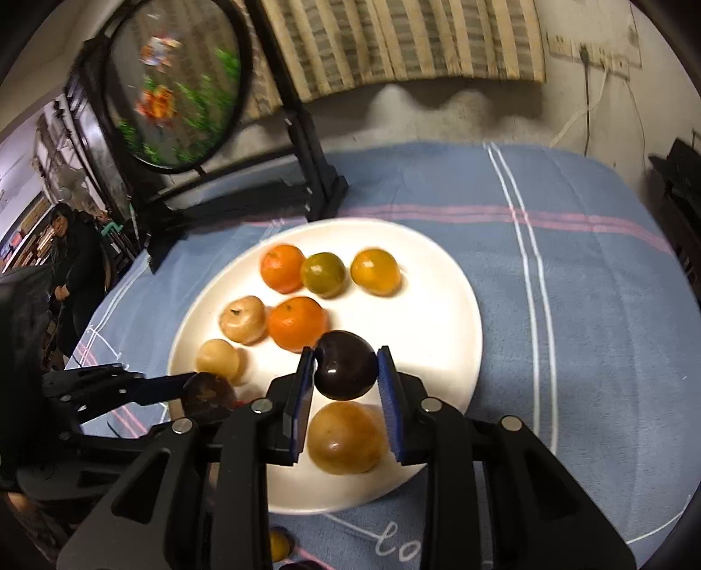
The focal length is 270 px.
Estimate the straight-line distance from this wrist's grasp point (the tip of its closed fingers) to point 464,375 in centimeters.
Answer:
6.7

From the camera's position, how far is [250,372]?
0.681ft

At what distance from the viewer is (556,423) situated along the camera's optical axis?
111mm

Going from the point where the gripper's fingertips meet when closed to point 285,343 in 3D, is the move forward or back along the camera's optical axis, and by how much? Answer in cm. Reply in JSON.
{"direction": "forward", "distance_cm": 6.7}

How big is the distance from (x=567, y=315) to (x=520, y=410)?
82mm

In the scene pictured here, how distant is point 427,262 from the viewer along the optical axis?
8.07 inches

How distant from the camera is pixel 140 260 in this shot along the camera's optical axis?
44.8cm

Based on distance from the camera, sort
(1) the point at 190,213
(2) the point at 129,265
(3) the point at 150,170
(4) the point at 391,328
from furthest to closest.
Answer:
(2) the point at 129,265 > (1) the point at 190,213 > (3) the point at 150,170 > (4) the point at 391,328

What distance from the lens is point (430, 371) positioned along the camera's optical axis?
16.1 cm

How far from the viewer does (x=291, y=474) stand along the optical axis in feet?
0.460

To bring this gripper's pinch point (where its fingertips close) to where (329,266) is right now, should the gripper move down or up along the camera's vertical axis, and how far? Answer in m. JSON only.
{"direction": "up", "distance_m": 0.053}

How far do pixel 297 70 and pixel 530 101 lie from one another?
71.1 centimetres

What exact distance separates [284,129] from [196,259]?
30.79 inches

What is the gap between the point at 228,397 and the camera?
0.166 metres

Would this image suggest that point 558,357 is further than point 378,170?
No

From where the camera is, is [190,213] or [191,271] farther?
[190,213]

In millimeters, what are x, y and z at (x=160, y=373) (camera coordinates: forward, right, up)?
(233, -207, -97)

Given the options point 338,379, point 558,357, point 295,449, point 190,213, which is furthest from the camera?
point 190,213

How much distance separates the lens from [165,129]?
26.7 cm

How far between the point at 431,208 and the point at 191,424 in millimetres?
279

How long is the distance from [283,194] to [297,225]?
46mm

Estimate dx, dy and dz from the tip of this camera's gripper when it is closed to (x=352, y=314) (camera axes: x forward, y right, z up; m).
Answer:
(0.091, 0.003, 0.014)

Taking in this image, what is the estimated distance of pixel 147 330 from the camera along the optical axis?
289 millimetres

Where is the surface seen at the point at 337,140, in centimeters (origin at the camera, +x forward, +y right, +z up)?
(89.0, -3.6, 53.5)

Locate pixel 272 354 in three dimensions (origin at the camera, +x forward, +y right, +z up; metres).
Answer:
(0.214, -0.062, -0.057)

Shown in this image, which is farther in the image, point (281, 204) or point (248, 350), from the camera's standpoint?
point (281, 204)

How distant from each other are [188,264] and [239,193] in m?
0.136
